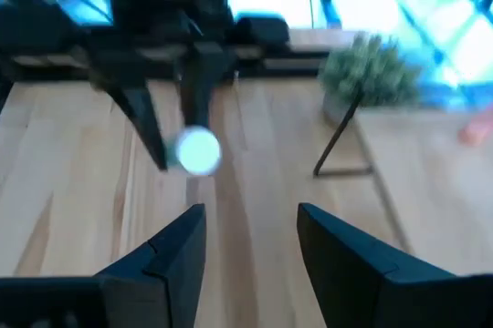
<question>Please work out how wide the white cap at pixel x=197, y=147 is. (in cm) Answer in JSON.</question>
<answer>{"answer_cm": 2.4}</answer>
